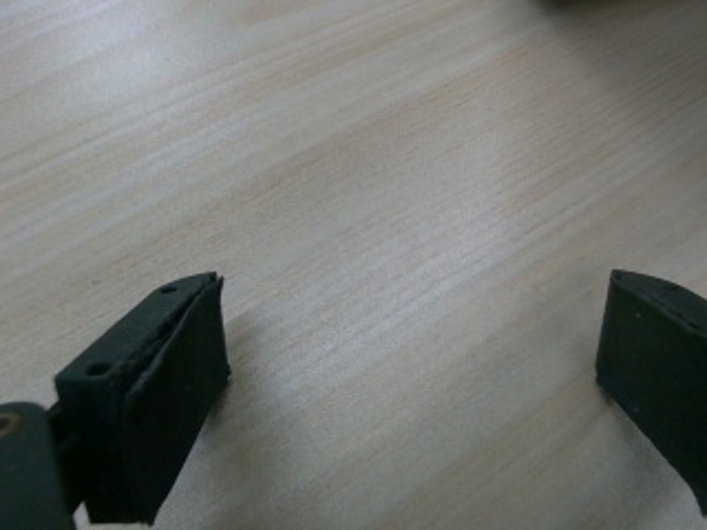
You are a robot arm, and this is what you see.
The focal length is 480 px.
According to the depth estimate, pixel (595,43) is 139 millimetres from the camera.
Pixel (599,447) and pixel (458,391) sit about 30 millimetres from each other.
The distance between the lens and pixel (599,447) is 94 millimetres.
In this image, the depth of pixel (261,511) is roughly 92 millimetres.
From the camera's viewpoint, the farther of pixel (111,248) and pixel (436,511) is pixel (111,248).
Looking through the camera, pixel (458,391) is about 100 millimetres away.
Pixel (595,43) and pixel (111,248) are 146 millimetres apart.
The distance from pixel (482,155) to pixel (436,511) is 85 millimetres.
